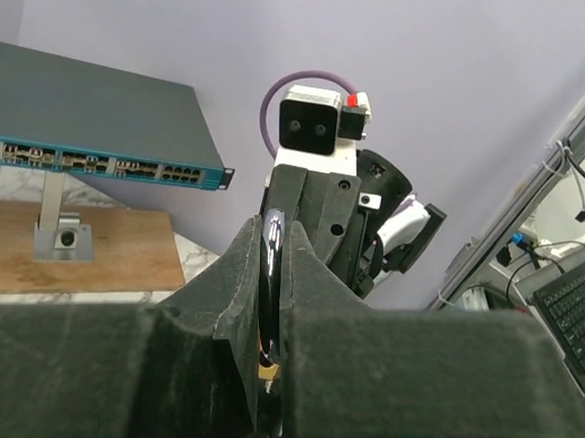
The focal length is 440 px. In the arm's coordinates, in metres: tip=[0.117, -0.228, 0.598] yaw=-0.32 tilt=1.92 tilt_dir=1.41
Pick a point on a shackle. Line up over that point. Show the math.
Shackle: pixel (272, 260)
Spot straight below the gripper: below the picture
Error right in the picture ≈ -0.003 m
Error up in the picture ≈ -0.028 m (measured parallel to the ground, though from here the point appears above the landing spot)
Picture right, in the arm's axes = (cos(yaw), sin(yaw)) = (cos(-0.32), sin(-0.32)) = (0.949, -0.315)
Picture up, in the arm's axes = (-sin(yaw), cos(yaw)) = (0.315, 0.949)
Move = error right × picture right + error up × picture up = -0.003 × (0.949, -0.315) + (-0.028) × (0.315, 0.949) = (-0.012, -0.026) m
Goal = tip + move = (0.117, -0.228) + (-0.012, -0.026) = (0.105, -0.254) m
Distance to move = √((-0.012)² + (-0.026)²) = 0.029 m
Lined up already (within 0.02 m)? 0.029 ≥ 0.02, so no
